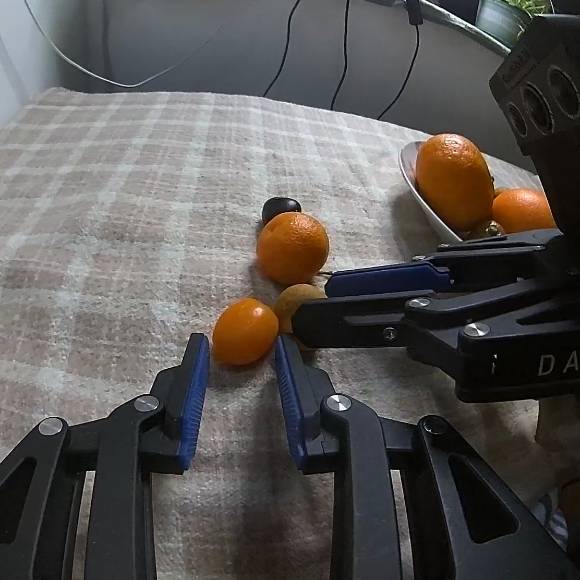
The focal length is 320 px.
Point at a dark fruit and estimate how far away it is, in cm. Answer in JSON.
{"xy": [279, 204], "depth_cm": 18.2}
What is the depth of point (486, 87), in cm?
39.9
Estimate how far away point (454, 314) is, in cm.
7.3
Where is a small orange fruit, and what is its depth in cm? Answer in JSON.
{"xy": [244, 336], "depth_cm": 12.0}
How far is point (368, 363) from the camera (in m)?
0.137
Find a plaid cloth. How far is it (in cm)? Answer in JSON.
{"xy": [96, 237], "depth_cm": 16.5}
